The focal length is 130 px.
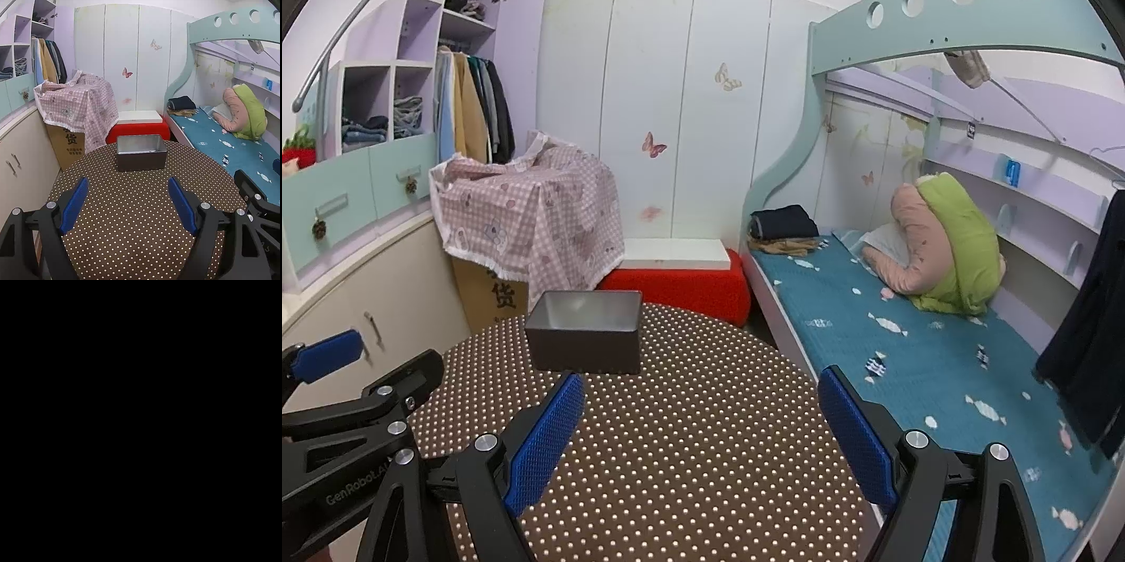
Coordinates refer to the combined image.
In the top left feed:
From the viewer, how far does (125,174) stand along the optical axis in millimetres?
384

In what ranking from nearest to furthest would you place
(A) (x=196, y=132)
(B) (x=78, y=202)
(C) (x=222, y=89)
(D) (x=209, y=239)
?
(D) (x=209, y=239) < (B) (x=78, y=202) < (A) (x=196, y=132) < (C) (x=222, y=89)

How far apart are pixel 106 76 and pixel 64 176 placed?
1435 mm

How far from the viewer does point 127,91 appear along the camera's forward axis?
63.51 inches

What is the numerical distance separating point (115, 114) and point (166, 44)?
110.6 cm

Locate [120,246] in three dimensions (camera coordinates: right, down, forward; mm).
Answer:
(-35, 214, 203)

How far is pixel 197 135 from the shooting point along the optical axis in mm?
1185

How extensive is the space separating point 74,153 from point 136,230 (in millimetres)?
1062

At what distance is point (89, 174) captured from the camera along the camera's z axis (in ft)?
1.22

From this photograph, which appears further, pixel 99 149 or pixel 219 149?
pixel 219 149

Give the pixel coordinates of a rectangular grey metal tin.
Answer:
(141,152)

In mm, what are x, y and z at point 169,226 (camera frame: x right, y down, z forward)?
(69, 192, 247)

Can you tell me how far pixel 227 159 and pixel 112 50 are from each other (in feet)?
5.37

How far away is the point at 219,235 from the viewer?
0.21 metres

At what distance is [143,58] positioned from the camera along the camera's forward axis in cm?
141.8

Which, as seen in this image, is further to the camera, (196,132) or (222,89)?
(222,89)

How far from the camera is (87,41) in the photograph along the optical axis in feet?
3.86

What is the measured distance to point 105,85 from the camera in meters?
1.26

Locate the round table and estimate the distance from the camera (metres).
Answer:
(128, 215), 0.270 metres
